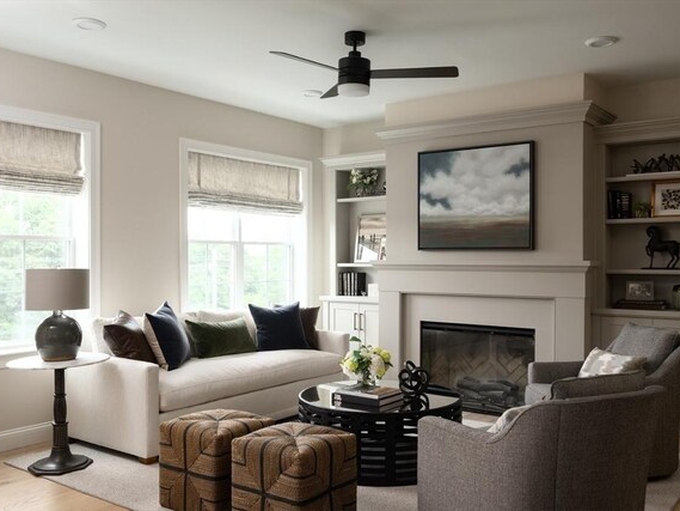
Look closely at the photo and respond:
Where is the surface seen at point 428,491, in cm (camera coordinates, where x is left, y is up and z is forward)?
(-39, -102, 292)

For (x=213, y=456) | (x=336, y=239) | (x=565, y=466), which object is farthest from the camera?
(x=336, y=239)

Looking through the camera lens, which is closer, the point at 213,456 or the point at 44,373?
the point at 213,456

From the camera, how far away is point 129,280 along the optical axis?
5.30 meters

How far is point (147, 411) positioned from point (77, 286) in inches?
34.1

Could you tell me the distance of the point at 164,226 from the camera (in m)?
5.59

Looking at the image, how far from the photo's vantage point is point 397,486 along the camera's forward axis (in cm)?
378

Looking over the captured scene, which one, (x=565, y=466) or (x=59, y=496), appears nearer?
(x=565, y=466)

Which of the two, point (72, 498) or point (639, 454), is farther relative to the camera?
point (72, 498)

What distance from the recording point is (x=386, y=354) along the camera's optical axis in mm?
4125

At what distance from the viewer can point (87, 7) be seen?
3.80 metres

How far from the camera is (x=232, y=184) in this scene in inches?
246

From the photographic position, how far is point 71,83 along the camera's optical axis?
16.2 feet

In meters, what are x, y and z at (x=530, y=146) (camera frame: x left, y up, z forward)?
(-1.49, 0.85, 5.25)

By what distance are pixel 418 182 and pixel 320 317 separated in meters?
1.98

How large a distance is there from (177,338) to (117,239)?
3.25ft

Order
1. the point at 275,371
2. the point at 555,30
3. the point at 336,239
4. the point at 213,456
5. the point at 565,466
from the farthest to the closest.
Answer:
the point at 336,239 → the point at 275,371 → the point at 555,30 → the point at 213,456 → the point at 565,466

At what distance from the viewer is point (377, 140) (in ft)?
22.5

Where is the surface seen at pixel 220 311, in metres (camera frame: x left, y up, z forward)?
(1.01, -0.48, 5.72)

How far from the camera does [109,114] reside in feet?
17.0

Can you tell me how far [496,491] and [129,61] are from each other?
3818 mm

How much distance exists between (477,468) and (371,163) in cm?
444

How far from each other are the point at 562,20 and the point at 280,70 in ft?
6.78
